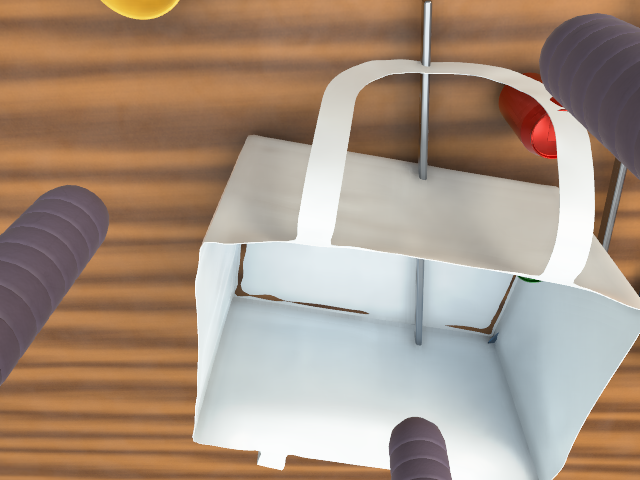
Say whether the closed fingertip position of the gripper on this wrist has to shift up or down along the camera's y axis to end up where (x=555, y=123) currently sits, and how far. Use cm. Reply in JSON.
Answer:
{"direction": "up", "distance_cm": 9.5}

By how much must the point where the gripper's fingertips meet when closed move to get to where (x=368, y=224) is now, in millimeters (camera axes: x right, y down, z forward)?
(35, -17, 346)

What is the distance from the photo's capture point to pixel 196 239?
66.1 cm

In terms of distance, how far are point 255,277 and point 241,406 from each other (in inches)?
7.07

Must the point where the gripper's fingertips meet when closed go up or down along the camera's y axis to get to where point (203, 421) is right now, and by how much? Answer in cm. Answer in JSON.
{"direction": "down", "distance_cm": 17.3}

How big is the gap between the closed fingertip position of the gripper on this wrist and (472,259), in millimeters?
340

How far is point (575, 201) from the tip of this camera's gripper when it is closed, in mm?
318

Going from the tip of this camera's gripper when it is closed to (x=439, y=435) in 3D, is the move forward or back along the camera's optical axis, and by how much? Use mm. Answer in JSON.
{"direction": "forward", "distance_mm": 21}

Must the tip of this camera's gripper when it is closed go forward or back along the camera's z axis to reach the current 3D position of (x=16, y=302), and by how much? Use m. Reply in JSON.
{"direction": "back", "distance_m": 0.045}

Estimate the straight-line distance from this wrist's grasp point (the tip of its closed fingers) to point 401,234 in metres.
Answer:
0.344

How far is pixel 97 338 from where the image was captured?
75.1 cm

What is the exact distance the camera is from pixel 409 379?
24.50 inches

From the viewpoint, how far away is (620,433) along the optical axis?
0.807m

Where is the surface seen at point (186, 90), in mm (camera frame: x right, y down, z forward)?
(-136, -153, 567)

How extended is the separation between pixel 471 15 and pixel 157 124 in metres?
0.333

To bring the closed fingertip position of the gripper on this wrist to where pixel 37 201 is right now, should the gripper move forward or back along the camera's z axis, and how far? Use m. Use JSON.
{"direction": "back", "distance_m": 0.020}

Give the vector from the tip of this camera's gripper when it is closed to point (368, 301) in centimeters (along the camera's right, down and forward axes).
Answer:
(5.3, 7.4, 55.7)

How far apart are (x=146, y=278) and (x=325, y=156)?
1.253 feet

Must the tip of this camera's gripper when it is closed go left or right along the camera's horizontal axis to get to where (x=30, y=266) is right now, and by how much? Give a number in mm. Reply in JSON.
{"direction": "left", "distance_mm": 61}

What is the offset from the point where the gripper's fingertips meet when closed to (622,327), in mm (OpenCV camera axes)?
(239, 68, 312)
